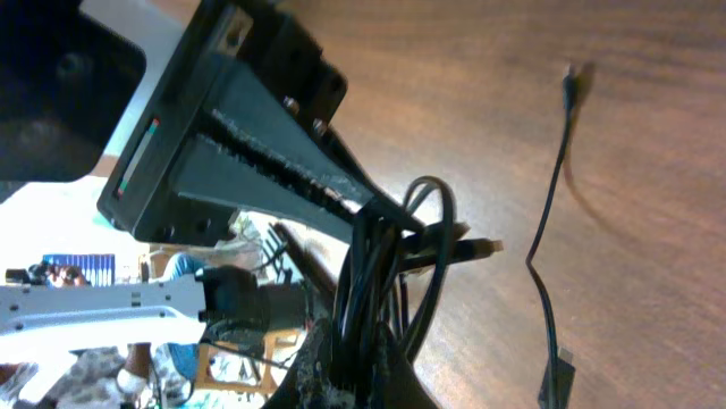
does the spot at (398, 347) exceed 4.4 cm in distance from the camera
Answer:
yes
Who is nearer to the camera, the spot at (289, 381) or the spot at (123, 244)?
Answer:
the spot at (289, 381)
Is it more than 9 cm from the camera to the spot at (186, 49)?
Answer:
yes
